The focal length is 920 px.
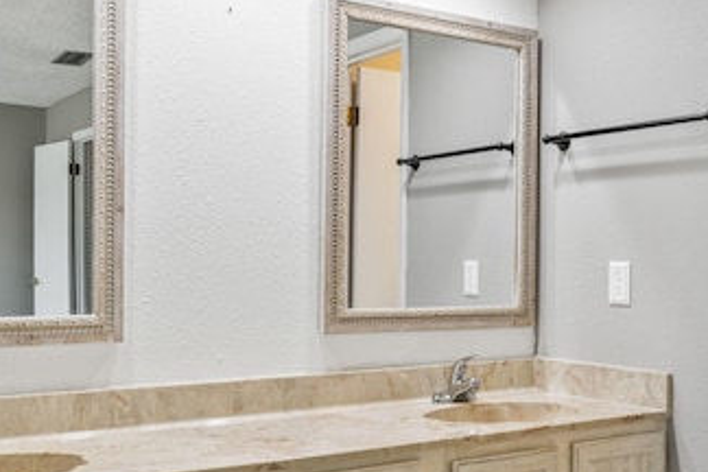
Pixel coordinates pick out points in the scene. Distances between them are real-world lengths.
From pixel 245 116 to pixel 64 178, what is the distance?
50 centimetres

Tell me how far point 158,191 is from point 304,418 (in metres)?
0.69

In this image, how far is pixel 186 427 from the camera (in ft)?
7.46

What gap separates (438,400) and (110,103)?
1.19 meters

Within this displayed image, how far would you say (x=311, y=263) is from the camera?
8.39 ft

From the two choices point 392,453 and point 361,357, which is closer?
point 392,453

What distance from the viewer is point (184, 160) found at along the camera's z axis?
7.80 feet

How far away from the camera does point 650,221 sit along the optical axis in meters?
2.59

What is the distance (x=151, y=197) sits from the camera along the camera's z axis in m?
2.33

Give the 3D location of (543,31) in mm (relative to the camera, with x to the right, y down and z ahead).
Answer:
(615, -662, 2985)

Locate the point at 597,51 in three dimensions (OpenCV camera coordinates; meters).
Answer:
(0.74, -0.56, 2.78)

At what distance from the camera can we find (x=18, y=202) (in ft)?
7.11

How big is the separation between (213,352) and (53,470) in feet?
1.81

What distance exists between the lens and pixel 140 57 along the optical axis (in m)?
2.32

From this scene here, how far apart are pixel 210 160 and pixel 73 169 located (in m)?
0.35

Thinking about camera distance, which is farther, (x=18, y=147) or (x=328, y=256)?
(x=328, y=256)

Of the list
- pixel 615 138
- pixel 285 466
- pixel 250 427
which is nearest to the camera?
pixel 285 466

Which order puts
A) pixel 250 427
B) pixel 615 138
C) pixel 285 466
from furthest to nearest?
pixel 615 138 > pixel 250 427 > pixel 285 466

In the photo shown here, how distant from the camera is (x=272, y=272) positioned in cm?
250

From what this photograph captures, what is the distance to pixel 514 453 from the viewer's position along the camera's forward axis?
223cm

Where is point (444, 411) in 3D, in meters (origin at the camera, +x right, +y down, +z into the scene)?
(0.25, 0.49, 2.56)

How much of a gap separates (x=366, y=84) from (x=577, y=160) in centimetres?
72
